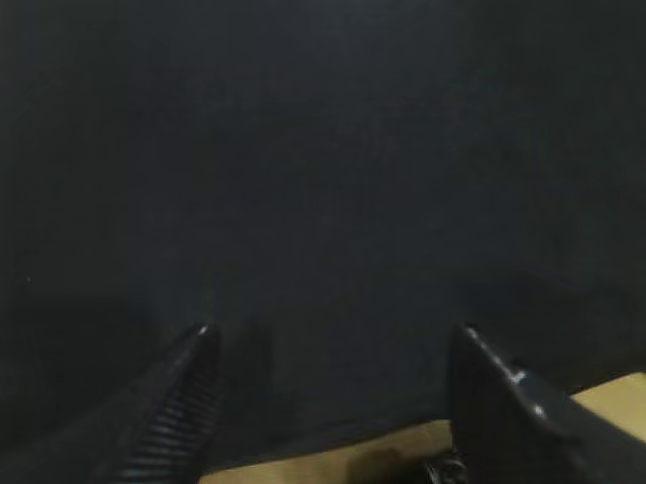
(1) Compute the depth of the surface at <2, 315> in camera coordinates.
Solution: roughly 264mm
